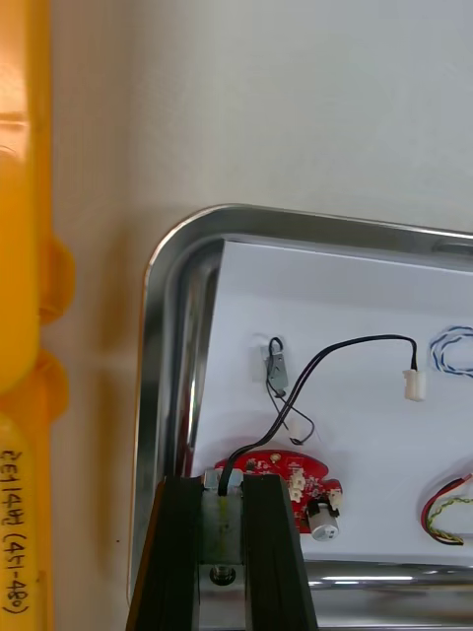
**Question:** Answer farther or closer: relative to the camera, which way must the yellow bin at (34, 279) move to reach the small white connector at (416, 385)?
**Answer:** farther

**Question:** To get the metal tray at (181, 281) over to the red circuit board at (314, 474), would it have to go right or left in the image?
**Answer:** right

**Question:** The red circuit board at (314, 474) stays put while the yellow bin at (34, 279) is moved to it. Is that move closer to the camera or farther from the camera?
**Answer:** farther

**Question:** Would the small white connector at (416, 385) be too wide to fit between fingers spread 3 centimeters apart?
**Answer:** No

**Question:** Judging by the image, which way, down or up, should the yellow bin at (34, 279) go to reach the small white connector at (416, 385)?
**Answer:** down

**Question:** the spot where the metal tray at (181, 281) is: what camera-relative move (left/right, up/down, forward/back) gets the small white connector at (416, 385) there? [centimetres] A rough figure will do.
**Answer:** left: 13, up: 6, back: 5

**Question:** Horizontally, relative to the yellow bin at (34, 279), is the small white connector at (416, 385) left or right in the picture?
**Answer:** right

